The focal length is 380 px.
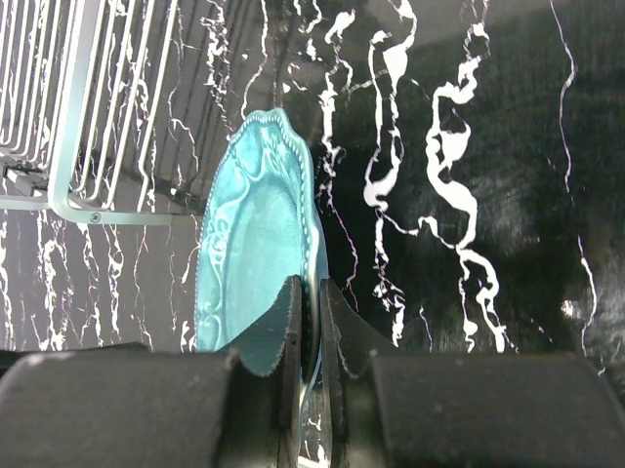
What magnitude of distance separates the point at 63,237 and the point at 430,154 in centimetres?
41.9

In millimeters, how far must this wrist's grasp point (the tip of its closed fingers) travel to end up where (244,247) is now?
72

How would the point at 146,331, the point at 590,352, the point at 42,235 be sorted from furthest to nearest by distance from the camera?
1. the point at 42,235
2. the point at 146,331
3. the point at 590,352

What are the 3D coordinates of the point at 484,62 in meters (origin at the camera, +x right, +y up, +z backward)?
(0.087, 0.091, -0.196)

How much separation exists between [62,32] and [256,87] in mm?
311

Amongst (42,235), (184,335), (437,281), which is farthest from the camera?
(42,235)

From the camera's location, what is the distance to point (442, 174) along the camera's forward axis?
20.9cm

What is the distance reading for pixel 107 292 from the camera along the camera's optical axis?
0.387 m

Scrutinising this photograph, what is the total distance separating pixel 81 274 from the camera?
0.415m

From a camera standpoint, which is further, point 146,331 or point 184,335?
point 146,331

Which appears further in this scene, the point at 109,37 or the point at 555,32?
the point at 109,37

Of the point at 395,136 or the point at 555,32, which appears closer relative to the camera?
the point at 555,32

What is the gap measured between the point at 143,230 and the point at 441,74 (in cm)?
28.4

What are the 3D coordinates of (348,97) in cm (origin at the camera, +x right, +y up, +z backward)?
(2.0, 8.8, -23.8)

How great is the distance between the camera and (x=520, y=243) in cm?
18.9

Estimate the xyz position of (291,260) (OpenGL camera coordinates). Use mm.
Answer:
(-12, -11, -182)

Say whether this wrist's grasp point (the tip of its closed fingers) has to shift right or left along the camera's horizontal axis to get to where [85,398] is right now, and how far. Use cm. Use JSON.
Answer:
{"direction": "left", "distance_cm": 1.7}

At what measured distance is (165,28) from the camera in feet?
1.088

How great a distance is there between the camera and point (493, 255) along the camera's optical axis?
19.6cm

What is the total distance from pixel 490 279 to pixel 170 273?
258 mm

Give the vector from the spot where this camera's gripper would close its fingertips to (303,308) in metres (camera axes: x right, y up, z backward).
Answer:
(-0.003, -0.005, 0.017)

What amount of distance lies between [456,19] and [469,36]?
12mm

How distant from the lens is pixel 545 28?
181mm

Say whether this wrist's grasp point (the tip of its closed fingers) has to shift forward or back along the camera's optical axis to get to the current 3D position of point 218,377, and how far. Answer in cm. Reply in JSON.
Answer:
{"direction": "back", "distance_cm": 11.2}

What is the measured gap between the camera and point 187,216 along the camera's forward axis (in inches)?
12.61

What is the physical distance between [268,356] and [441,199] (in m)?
0.160

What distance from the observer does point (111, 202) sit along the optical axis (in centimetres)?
37.7
